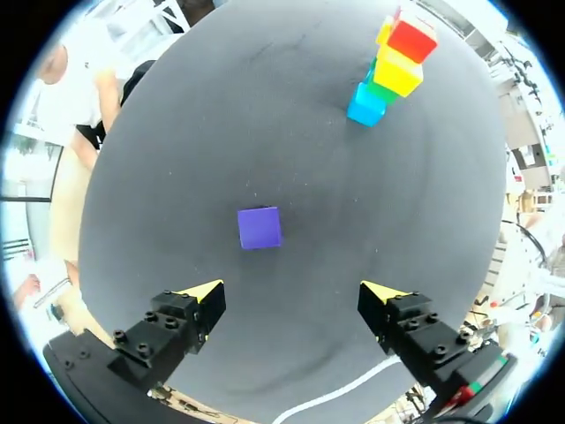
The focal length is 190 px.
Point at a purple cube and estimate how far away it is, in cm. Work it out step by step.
Position in the image: (259, 228)
Edges: (257, 208), (261, 248)
Apparent span = sqrt((261 - 257)**2 + (248 - 208)**2) = 40 px
Actual span ~ 3.0 cm
Distance from the camera = focal length * actual span / apparent span = 190 * 3.0 / 40 = 14.2 cm
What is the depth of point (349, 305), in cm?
17.2
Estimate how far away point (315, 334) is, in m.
0.171
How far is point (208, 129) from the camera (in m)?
0.166
